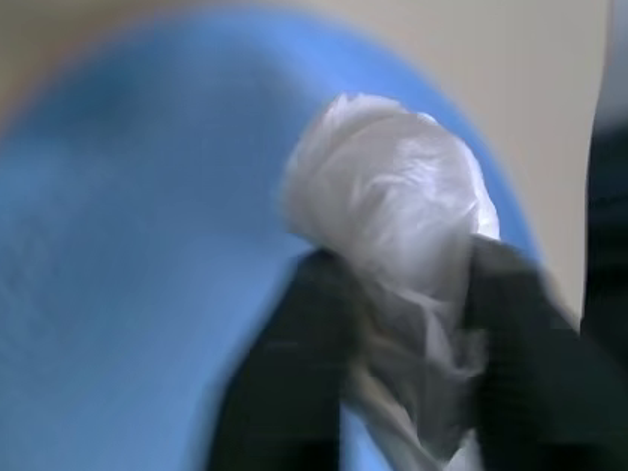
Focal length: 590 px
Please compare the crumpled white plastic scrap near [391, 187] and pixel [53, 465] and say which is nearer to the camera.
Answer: crumpled white plastic scrap near [391, 187]
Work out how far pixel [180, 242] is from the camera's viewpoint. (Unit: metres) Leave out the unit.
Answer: 0.162
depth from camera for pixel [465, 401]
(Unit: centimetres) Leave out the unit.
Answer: 7.7
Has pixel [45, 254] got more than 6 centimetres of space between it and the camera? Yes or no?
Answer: yes
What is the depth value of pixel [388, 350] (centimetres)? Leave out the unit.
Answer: 8.3
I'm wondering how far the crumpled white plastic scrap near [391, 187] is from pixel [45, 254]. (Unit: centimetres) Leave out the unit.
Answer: 9.1
